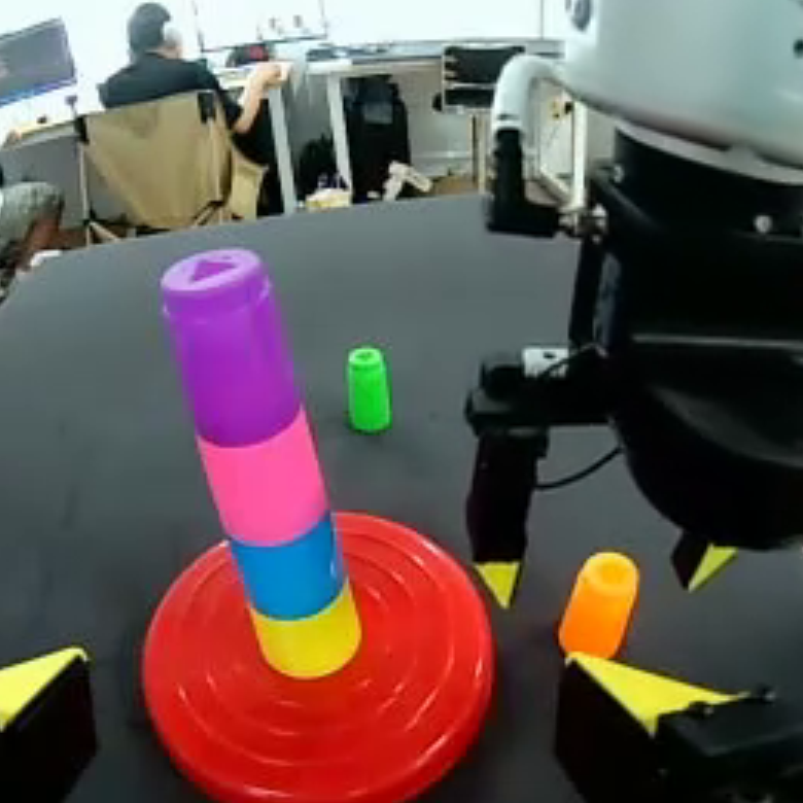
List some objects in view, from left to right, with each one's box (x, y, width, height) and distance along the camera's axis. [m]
1. beige office chair: [74, 93, 192, 148], 1.920 m
2. purple plastic cup: [161, 247, 142, 201], 0.182 m
3. pink ring: [198, 411, 129, 136], 0.215 m
4. blue ring: [229, 513, 117, 108], 0.241 m
5. green plastic cylinder: [346, 346, 46, 86], 0.422 m
6. orange plastic cylinder: [559, 553, 80, 105], 0.269 m

